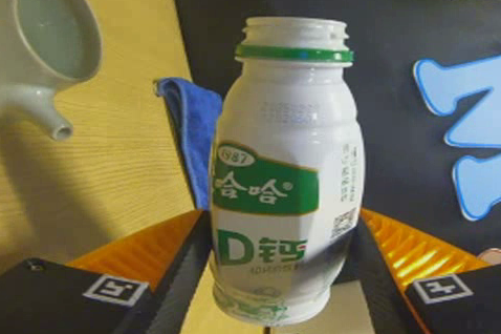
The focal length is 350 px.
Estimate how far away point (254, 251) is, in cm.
11.9
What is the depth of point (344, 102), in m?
0.12
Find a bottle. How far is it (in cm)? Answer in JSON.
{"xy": [286, 160], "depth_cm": 10.7}
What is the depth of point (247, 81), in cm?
11.4
